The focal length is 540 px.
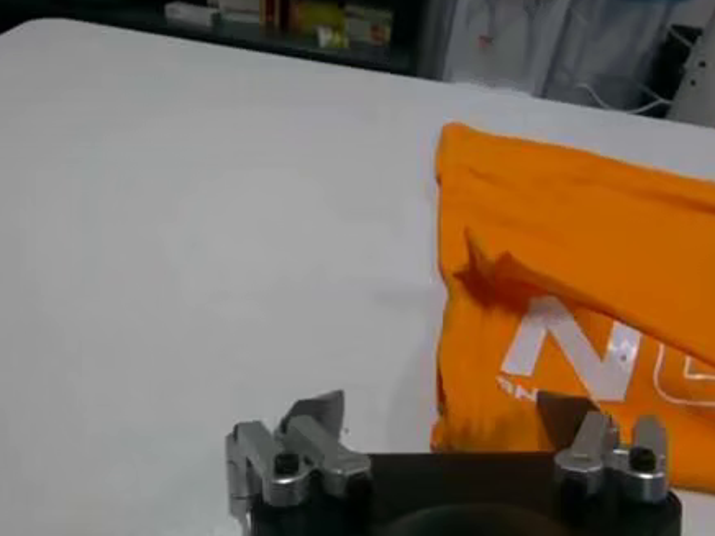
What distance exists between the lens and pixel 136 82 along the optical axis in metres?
0.46

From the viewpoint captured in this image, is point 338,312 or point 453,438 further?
point 338,312

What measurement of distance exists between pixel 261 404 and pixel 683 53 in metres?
1.83

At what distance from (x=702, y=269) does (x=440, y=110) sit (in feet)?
0.86

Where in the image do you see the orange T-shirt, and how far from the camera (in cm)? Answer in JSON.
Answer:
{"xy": [679, 297], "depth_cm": 30.8}

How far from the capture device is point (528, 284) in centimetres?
29.2

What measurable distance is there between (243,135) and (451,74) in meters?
1.24

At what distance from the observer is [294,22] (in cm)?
169.7

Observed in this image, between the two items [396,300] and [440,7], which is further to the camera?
[440,7]

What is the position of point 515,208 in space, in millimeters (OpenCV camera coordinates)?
(111, -41, 366)

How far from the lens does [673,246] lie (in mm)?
352

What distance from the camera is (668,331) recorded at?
280 mm

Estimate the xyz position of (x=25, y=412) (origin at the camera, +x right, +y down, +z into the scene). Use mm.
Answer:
(-125, 55, 219)

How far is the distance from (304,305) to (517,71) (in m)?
1.44

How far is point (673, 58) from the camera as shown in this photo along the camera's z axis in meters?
1.61

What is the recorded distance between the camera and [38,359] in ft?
0.78

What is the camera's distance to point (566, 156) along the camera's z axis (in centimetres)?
42.9

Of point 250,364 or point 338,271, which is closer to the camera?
point 250,364
